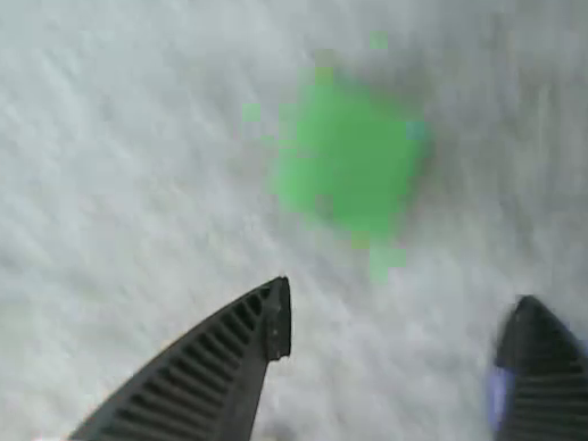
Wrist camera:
| distance from camera to the point at (413,309) | 15.5 cm |
| the point at (191,185) depth estimate | 16.5 cm |
| the point at (341,148) z-depth | 15.3 cm |
| relative depth the point at (168,164) wrt the point at (496,71) | 2.5 cm |
| sensor-to-point at (257,205) distance | 16.1 cm |
| the point at (486,431) depth | 15.5 cm |
